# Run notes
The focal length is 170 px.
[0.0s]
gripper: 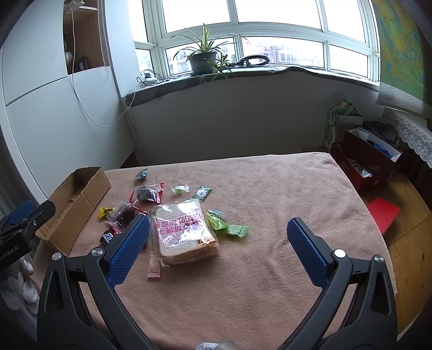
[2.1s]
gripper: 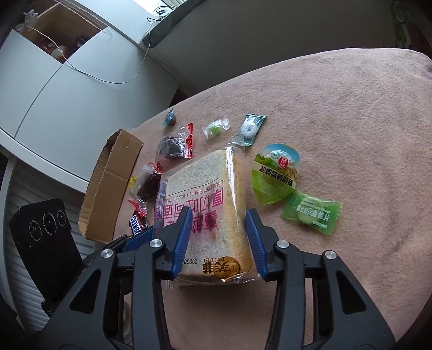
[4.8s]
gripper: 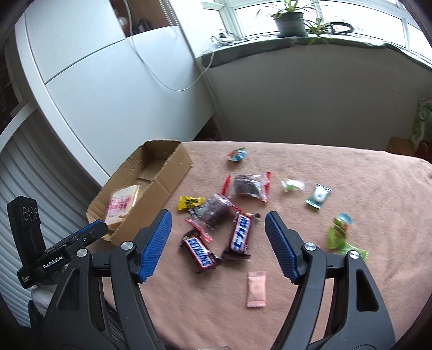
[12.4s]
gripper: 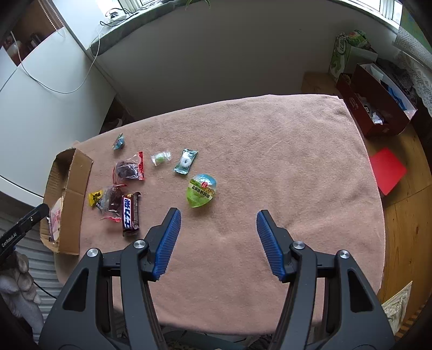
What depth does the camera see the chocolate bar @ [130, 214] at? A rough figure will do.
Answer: 24 cm
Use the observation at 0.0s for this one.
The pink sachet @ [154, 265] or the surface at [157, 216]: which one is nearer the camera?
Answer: the pink sachet @ [154, 265]
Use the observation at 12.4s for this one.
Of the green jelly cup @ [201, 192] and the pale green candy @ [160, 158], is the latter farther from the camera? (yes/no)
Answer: yes
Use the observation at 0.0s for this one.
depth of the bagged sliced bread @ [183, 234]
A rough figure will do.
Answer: 22 cm
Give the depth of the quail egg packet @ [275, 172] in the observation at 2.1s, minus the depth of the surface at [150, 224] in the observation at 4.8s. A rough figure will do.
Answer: -17 cm
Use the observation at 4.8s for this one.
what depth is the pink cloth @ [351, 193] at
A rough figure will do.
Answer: 20 cm
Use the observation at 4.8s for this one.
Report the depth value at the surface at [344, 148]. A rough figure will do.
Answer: 26 cm
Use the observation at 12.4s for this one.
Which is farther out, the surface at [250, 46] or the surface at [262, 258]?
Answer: the surface at [250, 46]
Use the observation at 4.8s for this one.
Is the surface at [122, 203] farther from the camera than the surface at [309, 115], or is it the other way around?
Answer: the surface at [309, 115]
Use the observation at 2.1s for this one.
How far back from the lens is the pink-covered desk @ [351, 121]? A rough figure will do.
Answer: 11 cm
